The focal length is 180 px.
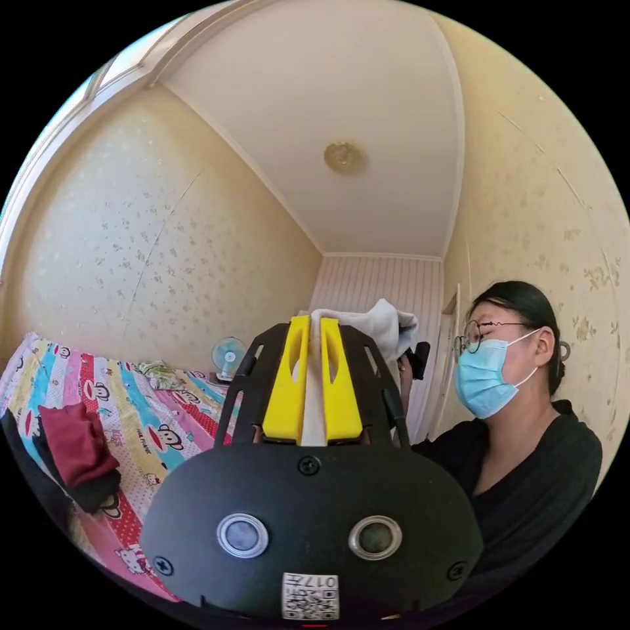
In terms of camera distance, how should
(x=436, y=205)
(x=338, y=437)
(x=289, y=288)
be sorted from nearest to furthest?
(x=338, y=437) < (x=436, y=205) < (x=289, y=288)

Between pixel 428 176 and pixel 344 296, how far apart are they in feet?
6.222

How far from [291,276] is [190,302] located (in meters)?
1.373

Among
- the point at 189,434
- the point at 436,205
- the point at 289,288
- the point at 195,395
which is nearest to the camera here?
the point at 189,434

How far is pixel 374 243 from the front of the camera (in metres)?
2.449

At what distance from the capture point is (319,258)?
2.942 m

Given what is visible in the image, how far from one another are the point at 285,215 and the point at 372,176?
1.186 m

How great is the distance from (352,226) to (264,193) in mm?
1181

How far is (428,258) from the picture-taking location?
7.756 feet

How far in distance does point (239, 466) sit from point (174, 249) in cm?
166.9

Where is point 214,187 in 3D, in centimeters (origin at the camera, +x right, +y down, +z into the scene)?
(-94.3, -123.4, 127.9)

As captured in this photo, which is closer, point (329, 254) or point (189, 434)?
point (189, 434)

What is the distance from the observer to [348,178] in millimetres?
1536

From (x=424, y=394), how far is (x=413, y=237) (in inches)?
79.75

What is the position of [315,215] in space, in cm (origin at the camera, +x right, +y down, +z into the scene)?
(-2.4, -138.9, 219.9)

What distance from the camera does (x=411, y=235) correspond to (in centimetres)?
205.4

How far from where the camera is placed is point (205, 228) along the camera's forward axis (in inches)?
52.14

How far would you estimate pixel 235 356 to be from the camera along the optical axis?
1534 millimetres

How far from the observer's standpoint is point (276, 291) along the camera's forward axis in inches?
88.34

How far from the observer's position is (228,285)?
166.9 cm

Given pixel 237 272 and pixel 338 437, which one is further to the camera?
pixel 237 272

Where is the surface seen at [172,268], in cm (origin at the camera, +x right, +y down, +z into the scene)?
(-113.8, -41.9, 116.2)
